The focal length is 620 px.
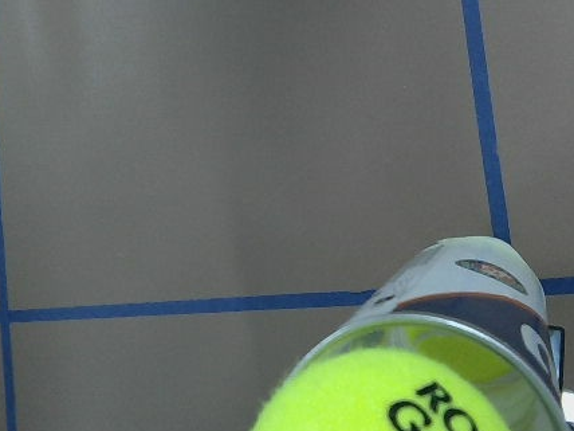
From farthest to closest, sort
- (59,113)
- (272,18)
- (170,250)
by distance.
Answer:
(59,113), (170,250), (272,18)

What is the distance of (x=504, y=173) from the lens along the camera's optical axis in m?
0.368

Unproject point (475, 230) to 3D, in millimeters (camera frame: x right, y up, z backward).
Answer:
(116, -9, -375)

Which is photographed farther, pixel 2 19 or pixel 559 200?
pixel 2 19

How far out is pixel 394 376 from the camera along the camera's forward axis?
11.0 cm

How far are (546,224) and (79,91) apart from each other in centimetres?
36.1

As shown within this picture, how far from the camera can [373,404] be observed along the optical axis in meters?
0.106

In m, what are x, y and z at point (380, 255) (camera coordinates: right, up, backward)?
(0.061, -0.026, -0.400)

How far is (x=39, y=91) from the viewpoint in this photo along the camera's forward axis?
0.513 m

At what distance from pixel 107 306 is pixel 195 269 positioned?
0.083 m

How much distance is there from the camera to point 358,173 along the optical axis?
0.405 m

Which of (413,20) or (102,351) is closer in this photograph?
(413,20)

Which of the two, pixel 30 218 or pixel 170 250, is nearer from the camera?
pixel 170 250

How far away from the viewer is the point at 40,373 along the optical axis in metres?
0.516

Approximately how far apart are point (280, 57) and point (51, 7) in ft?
0.690

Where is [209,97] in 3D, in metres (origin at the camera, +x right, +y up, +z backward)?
(-0.056, 0.086, -0.450)

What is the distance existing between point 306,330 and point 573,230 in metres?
0.183

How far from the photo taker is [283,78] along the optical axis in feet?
1.398

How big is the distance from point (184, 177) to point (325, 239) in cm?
11.8

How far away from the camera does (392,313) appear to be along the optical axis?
0.152 meters

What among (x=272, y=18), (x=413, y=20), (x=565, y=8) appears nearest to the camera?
(x=565, y=8)

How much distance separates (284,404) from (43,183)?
449 mm

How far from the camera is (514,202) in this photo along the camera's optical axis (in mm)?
366
